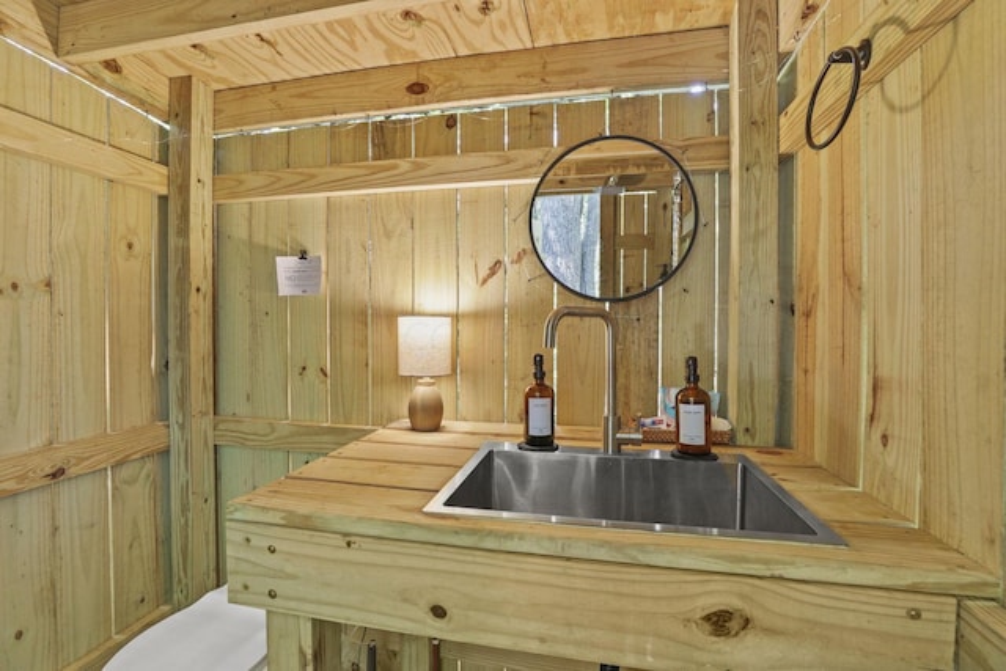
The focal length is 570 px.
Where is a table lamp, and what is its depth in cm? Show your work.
Position in the image: (425, 366)
Edges: (423, 318), (426, 429)
Size in the image = √((426 - 423)² + (429 - 318)²) = 111 px
Actual size ≈ 28.5 cm
Depth = focal length × actual size / size in the image = 570 × 28.5 / 111 = 146.4 cm
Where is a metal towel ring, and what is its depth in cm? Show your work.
Position in the image: (857, 73)
Edges: (811, 148), (863, 40)
Size in the image = √((863 - 811)² + (148 - 40)²) = 120 px
Actual size ≈ 19.5 cm
Depth = focal length × actual size / size in the image = 570 × 19.5 / 120 = 92.6 cm
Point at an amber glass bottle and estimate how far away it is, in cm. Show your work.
Position in the image: (693, 414)
Edges: (690, 357), (695, 454)
Size in the image = √((695 - 690)² + (454 - 357)²) = 97 px
Actual size ≈ 19.3 cm
Depth = focal length × actual size / size in the image = 570 × 19.3 / 97 = 113.4 cm
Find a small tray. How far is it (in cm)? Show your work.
Position in the image: (670, 436)
Edges: (643, 434), (730, 437)
Size in the image = √((730 - 643)² + (437 - 434)²) = 87 px
Actual size ≈ 19.1 cm
Depth = focal length × actual size / size in the image = 570 × 19.1 / 87 = 125.1 cm
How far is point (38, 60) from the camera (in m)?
1.407
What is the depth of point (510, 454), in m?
1.197
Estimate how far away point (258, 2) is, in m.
1.274
